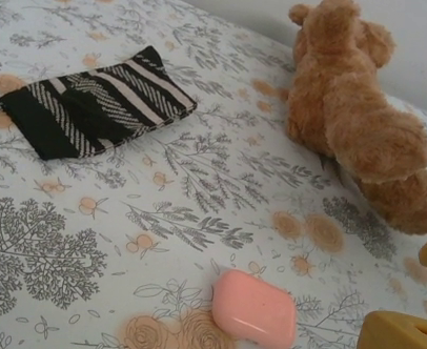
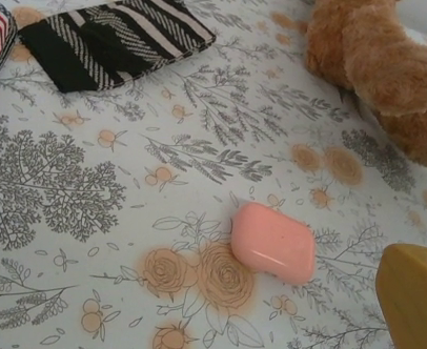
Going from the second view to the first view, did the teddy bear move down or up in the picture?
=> Down
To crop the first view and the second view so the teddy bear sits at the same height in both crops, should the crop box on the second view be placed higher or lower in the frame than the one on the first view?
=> Higher
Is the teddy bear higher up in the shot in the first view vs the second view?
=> No
